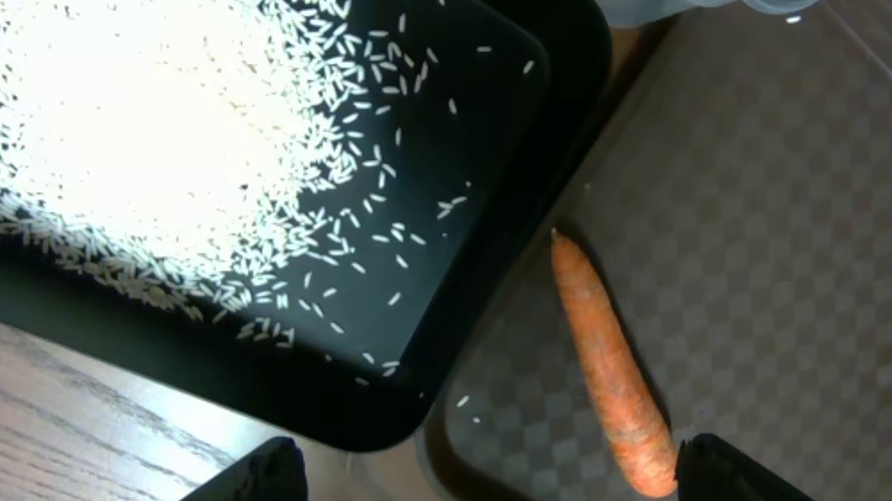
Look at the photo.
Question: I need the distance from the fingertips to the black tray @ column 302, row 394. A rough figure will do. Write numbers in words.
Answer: Fifteen centimetres.

